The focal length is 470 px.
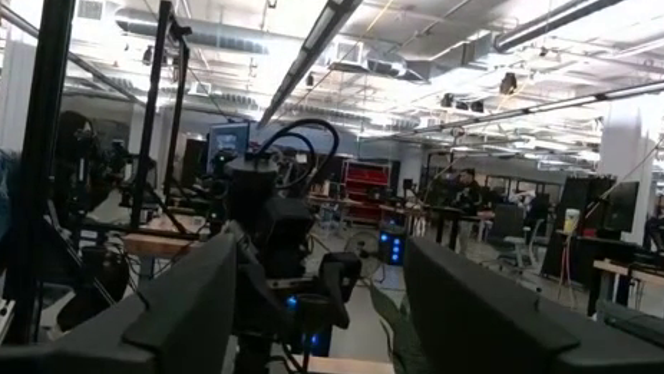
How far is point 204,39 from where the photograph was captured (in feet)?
16.549

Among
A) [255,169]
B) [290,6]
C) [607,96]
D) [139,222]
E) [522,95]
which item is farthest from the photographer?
[522,95]

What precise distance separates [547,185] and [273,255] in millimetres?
5943

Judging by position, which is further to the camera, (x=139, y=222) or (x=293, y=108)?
(x=293, y=108)

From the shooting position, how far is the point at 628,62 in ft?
16.179

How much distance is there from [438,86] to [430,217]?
160.5 centimetres

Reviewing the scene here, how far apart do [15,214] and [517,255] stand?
5.698 metres

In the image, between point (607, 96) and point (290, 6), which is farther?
point (607, 96)

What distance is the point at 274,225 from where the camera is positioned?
49.3 cm

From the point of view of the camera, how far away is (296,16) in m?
4.734

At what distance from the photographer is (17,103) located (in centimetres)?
411.5

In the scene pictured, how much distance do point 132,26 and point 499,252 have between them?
4.893 m

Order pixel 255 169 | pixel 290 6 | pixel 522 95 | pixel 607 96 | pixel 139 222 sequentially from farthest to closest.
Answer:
pixel 522 95, pixel 607 96, pixel 290 6, pixel 139 222, pixel 255 169

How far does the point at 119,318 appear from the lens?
64mm

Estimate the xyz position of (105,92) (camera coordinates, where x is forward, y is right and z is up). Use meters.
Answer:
(5.125, -2.628, 1.098)

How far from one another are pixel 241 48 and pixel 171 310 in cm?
540.6

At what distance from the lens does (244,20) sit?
4.985 m

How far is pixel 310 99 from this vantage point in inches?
229.05

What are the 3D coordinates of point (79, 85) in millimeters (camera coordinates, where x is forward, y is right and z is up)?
(5027, -2892, 1168)

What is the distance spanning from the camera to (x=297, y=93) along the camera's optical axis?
19.019ft

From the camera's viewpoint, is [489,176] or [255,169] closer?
[255,169]

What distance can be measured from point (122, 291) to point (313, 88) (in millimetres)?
4185

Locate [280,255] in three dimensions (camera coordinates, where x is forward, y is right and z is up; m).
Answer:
(0.496, -0.056, -0.073)
